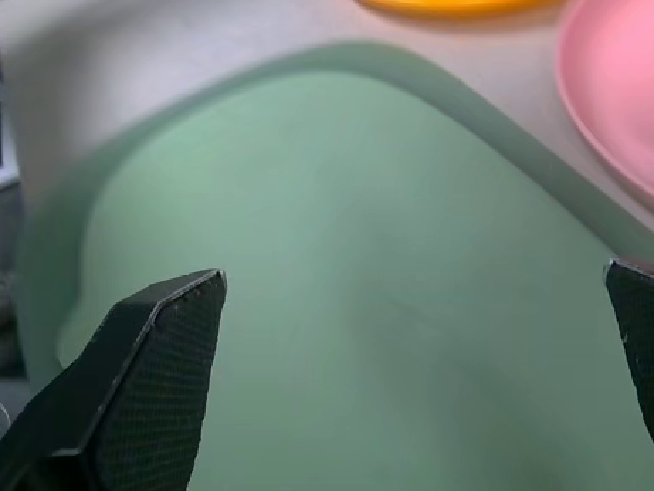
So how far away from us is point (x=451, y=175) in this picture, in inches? Roughly 8.4 in from the viewpoint.
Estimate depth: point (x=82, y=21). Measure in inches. 14.1 in.
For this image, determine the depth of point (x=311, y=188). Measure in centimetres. I'd estimate 22.7 cm.
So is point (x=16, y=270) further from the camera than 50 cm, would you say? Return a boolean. false
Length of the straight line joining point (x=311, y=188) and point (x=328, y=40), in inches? About 4.1 in, straight-line.
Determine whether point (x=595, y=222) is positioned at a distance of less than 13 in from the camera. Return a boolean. true
